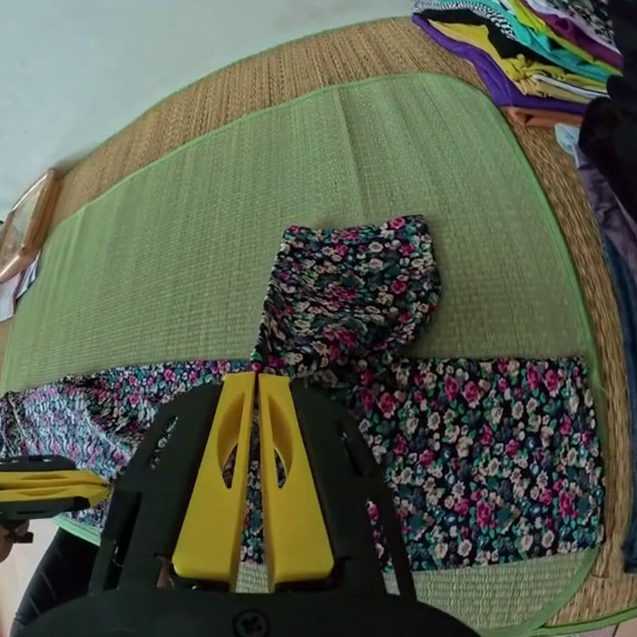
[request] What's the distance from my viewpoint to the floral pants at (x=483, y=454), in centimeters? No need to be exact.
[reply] Looks like 32 cm.
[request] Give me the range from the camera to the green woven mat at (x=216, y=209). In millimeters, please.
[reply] It's 606 mm away.
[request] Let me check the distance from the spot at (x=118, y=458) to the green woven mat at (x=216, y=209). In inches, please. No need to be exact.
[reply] That's roughly 20 in.
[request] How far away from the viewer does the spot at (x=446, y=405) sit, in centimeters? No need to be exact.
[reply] 36 cm.
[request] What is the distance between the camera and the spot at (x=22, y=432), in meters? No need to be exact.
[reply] Depth: 0.56 m.
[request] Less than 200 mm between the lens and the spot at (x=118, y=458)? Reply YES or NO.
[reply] NO.
